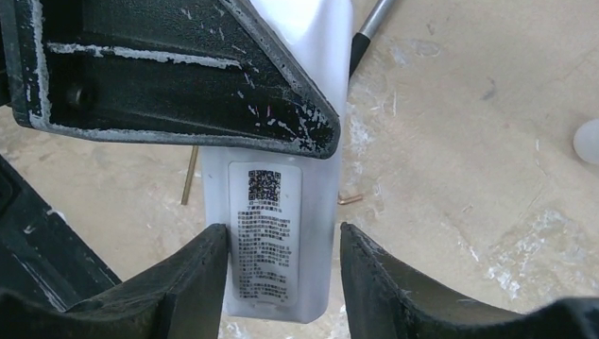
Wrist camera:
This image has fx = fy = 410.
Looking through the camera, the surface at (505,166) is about 326 mm away.
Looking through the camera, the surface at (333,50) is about 119 mm away.
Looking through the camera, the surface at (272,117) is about 116 mm away.
